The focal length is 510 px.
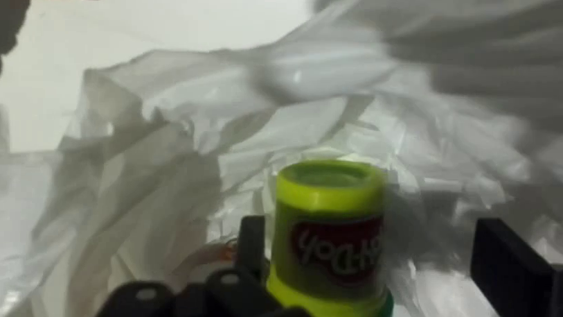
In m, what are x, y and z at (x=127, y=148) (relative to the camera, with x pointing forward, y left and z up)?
(0.142, 0.043, 0.003)

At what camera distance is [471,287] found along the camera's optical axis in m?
0.191

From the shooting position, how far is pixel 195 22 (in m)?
0.191

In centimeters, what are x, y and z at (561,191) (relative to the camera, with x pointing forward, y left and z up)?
(16.4, -9.0, -1.1)

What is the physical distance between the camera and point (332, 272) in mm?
165

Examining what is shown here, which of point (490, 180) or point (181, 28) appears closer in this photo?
point (490, 180)

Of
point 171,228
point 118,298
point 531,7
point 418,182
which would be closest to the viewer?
point 118,298

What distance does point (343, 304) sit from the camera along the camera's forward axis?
0.168 m

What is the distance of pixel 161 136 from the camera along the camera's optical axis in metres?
0.149

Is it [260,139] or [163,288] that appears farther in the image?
[260,139]

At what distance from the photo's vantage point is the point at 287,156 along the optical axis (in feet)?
0.599

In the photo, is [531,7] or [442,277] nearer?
[531,7]

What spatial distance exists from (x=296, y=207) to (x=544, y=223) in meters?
0.086

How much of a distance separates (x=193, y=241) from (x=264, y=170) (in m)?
0.048

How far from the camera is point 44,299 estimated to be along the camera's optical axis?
13.9 centimetres

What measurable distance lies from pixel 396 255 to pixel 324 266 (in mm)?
42

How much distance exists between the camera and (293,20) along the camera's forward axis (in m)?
0.181

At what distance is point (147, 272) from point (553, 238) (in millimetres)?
155

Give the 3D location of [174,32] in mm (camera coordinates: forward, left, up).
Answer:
(195, 41, 48)

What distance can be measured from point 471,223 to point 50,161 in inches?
5.38

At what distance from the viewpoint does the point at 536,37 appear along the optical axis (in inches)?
6.16

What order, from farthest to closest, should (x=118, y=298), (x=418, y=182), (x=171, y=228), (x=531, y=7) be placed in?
(x=171, y=228), (x=418, y=182), (x=531, y=7), (x=118, y=298)

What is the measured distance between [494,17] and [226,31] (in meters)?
0.091
